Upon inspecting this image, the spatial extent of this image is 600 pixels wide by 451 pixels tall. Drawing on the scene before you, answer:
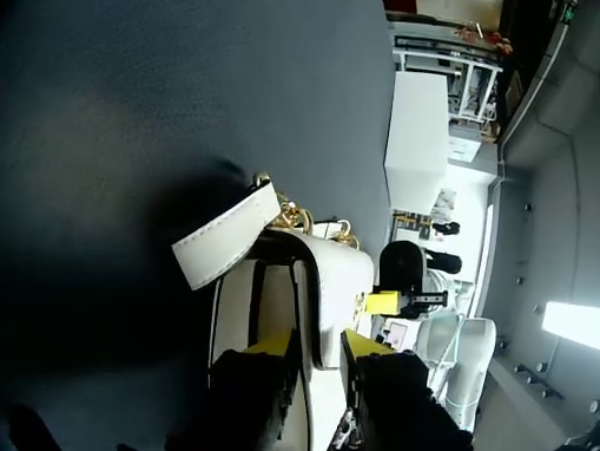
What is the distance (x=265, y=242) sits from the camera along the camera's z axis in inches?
4.44

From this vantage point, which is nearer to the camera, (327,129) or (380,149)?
(327,129)

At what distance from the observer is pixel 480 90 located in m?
2.44

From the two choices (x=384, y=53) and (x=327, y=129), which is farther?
(x=384, y=53)

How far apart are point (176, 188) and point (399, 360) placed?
0.11 m

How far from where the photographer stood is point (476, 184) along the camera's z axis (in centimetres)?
451.0

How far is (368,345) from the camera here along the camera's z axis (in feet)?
0.30

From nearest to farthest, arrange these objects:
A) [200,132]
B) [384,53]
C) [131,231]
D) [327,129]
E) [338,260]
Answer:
[131,231]
[200,132]
[338,260]
[327,129]
[384,53]

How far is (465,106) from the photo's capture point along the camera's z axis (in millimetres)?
2867

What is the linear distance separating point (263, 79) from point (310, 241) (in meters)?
0.10

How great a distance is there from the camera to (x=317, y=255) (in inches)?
4.32

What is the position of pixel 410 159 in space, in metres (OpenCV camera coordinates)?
(0.254, -0.157, 0.527)

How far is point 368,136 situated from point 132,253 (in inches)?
14.99

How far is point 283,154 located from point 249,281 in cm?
9.3

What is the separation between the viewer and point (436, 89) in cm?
53.6

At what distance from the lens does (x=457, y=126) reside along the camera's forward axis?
3.59 meters

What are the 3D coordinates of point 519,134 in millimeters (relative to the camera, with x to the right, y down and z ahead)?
(4141, -1901, 3167)

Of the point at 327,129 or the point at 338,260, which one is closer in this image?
the point at 338,260

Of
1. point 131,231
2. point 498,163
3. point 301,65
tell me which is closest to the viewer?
point 131,231

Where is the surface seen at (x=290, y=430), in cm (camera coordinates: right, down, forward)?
(-0.7, 9.8, 9.1)

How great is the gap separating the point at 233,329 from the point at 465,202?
5.85 metres

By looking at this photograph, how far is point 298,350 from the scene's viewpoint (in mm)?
95

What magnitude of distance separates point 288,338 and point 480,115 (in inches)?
166.18
